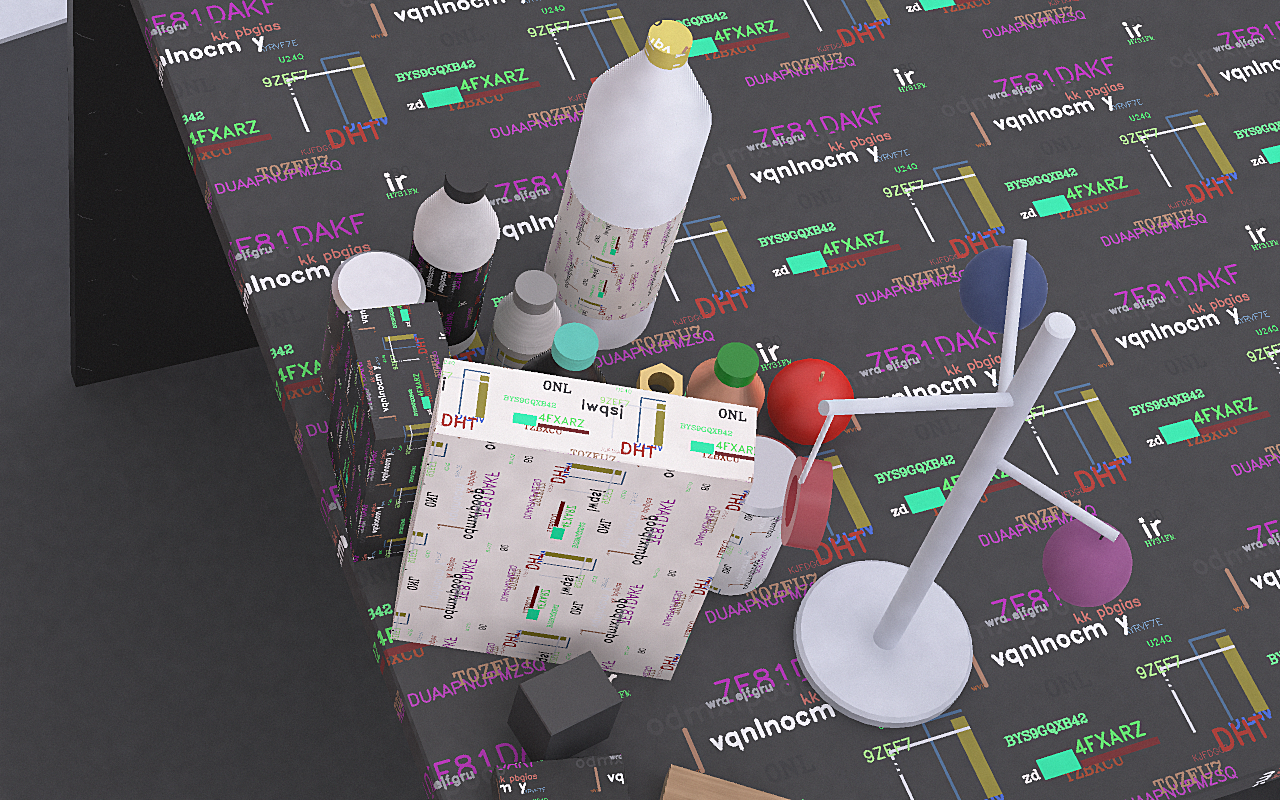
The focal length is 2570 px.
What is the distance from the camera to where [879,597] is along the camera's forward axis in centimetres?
185.6

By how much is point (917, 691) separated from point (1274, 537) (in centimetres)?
33.8

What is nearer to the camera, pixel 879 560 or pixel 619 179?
pixel 619 179

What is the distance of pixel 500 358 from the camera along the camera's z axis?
1859 millimetres

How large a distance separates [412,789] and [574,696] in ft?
3.051

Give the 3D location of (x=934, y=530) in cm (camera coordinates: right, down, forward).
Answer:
(19.5, 8.6, 170.5)

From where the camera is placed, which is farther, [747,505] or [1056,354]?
[747,505]

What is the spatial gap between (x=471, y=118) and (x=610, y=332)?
0.778 feet

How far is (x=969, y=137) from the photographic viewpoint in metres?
2.129

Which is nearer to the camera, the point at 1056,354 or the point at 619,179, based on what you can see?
the point at 1056,354

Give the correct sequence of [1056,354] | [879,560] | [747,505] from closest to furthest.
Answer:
[1056,354] → [747,505] → [879,560]

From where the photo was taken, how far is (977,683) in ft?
6.064

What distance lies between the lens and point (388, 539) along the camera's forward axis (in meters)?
1.795

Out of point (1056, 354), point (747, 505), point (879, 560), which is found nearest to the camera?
point (1056, 354)

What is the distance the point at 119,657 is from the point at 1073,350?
3.616ft

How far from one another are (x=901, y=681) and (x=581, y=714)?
9.86 inches

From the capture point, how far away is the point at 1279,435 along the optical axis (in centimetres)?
201.8

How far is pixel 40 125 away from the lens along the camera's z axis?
9.746 ft

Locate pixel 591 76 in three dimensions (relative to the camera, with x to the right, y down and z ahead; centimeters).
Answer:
(-3.9, -26.3, 209.1)

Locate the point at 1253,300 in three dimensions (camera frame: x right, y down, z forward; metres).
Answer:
(0.498, -0.081, 2.088)

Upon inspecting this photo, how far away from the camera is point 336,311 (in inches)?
70.45

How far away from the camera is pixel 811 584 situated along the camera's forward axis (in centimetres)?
186.8

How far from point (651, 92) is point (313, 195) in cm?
36.1
